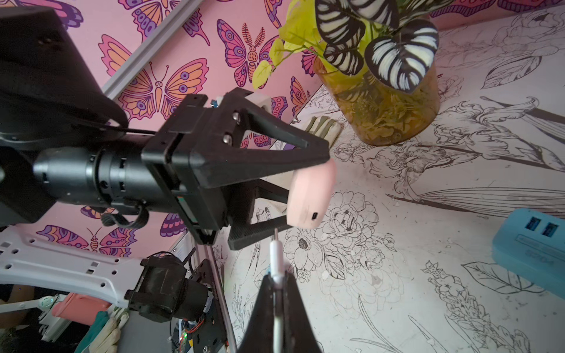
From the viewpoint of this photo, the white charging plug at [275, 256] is 3.5 inches away.
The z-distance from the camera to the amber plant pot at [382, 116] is 12.6 inches.
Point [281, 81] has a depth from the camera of 26.9 inches.
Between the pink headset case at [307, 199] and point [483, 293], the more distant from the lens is point [483, 293].
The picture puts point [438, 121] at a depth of 12.7 inches.
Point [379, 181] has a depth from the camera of 12.9 inches.
